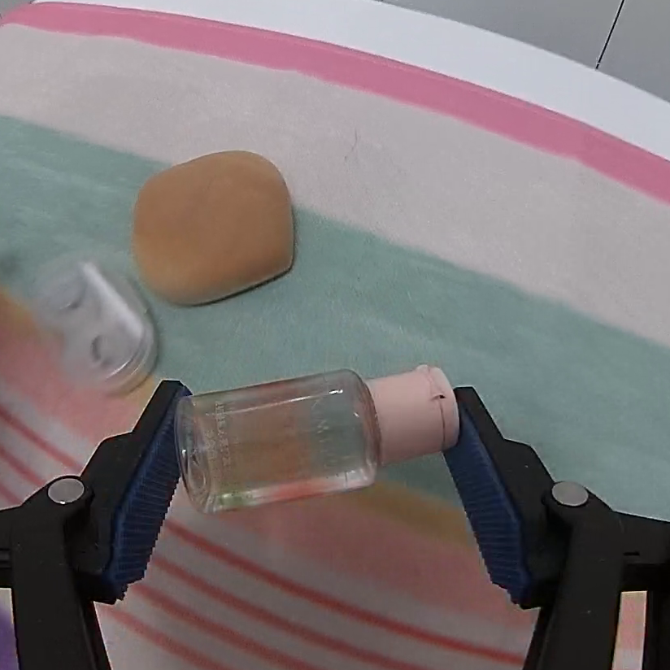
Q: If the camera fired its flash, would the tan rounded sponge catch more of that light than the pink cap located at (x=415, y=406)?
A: no
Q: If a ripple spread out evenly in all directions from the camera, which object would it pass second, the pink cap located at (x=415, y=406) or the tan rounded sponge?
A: the tan rounded sponge
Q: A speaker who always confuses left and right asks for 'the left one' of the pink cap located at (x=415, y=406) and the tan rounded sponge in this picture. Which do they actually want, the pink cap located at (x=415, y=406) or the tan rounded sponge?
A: the pink cap
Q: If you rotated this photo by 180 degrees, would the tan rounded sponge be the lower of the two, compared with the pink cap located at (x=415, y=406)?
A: yes
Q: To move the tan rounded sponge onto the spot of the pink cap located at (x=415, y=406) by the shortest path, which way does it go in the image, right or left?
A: right
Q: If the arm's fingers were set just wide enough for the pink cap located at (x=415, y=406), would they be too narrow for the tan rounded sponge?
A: yes
